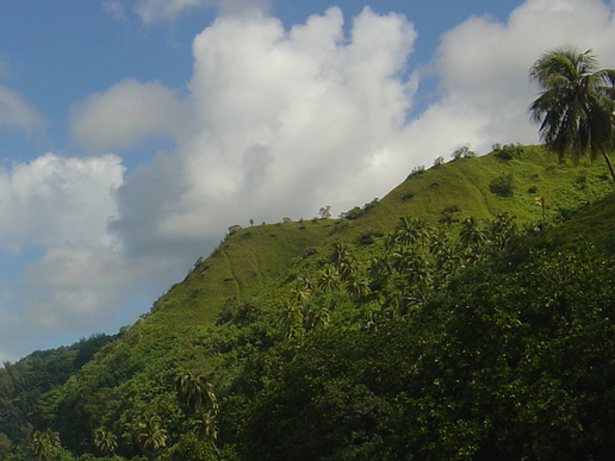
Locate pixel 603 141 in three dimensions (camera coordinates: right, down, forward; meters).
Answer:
(12.50, -3.70, 43.58)

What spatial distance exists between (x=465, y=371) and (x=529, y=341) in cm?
436

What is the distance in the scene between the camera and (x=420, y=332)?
56.1 meters

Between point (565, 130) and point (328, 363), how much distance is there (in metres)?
28.2

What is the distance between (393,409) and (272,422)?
53.3 ft

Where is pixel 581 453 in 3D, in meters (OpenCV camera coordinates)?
(8.55, 7.04, 31.29)

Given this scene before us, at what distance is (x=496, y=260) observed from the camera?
237 feet

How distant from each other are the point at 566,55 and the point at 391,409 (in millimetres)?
24308

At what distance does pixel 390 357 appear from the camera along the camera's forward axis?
61392mm

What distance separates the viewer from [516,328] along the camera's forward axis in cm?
3555

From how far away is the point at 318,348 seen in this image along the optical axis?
69589 millimetres

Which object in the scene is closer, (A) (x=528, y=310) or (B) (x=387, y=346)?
(A) (x=528, y=310)

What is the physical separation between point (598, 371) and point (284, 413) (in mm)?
41869

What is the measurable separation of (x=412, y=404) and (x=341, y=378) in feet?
86.8

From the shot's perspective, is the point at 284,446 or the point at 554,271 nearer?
the point at 554,271

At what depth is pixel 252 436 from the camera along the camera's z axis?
75007mm

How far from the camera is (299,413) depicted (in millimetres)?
67423

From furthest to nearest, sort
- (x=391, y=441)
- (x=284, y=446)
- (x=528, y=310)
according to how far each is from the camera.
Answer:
1. (x=284, y=446)
2. (x=391, y=441)
3. (x=528, y=310)

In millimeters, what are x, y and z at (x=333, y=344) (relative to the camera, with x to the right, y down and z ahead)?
(1748, 8065, 68826)

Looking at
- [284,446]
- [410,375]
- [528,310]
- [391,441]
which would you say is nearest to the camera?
[528,310]

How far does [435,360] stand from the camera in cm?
4033

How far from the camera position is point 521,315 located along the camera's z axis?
120 feet

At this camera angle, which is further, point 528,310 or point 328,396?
point 328,396
